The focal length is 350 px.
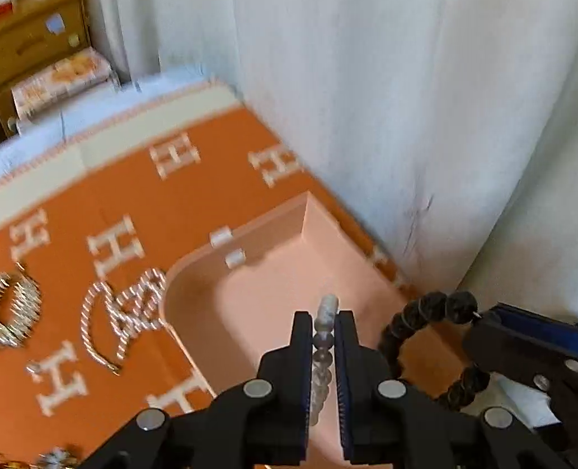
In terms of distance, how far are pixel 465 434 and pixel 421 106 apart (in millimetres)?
217

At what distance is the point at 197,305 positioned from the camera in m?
0.239

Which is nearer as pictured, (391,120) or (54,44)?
(391,120)

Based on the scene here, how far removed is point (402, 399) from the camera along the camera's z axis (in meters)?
0.073

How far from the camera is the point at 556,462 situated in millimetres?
43

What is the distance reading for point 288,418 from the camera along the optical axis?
74 mm

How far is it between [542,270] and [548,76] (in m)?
0.112

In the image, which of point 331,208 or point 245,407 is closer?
point 245,407

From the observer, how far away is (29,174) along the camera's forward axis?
0.313m

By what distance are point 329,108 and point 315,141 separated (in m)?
0.046

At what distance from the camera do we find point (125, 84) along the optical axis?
0.721 m

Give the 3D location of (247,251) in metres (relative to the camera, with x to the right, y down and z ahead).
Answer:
(-0.030, 0.013, 0.250)

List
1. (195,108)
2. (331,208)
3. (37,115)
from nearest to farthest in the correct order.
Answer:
(331,208) < (195,108) < (37,115)

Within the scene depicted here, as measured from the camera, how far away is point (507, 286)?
0.190m

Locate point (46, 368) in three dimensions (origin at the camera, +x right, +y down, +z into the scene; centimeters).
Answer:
(-19.1, 10.2, 20.3)

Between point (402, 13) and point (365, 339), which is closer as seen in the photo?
point (402, 13)

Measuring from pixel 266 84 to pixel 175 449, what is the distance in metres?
0.334

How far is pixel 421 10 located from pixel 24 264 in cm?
38.1

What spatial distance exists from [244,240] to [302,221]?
53mm

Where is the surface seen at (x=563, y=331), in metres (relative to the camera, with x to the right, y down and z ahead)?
(0.113, 0.041, 0.105)

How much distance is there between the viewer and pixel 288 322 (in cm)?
24.4

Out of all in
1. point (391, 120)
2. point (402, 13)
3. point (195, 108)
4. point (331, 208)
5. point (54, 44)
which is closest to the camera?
point (402, 13)

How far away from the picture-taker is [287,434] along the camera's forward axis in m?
0.070
